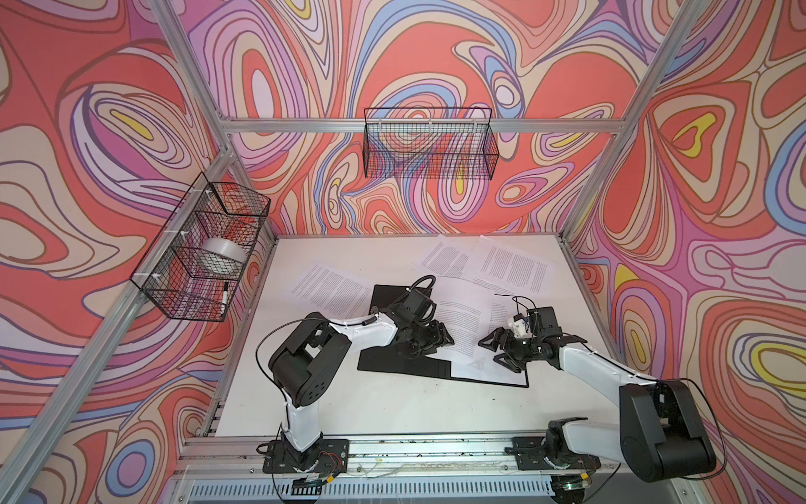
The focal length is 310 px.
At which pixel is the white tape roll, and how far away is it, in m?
(218, 257), 0.713 m
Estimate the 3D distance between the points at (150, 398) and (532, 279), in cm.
112.7
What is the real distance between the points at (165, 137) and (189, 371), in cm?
57.7
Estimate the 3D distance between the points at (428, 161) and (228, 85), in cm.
61.5
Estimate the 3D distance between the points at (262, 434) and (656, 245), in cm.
114.3
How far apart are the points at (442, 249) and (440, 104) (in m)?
0.505
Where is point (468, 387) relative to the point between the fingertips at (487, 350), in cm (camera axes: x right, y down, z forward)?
-5.9, 9.7, -2.6
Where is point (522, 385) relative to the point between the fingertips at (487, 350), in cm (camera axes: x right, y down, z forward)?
8.6, 8.4, -4.1
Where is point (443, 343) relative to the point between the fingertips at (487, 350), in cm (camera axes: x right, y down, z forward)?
-13.6, -4.2, -8.0
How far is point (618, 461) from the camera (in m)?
0.500
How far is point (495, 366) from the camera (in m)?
0.886
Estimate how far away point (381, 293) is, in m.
1.057
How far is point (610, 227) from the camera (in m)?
1.025
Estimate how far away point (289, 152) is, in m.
1.005
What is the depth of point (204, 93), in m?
0.826
